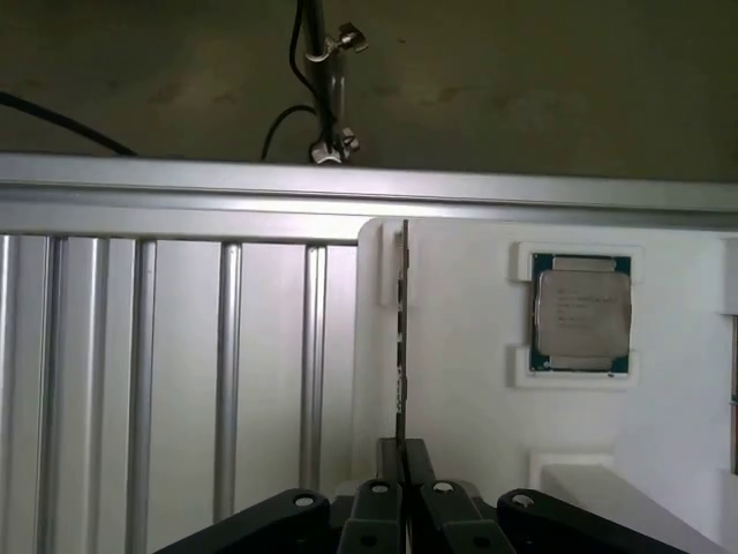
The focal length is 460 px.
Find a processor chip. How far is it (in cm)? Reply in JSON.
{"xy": [580, 291], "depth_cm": 19.9}
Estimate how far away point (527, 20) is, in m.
1.137
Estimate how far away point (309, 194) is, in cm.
21.7
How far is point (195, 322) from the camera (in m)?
0.212
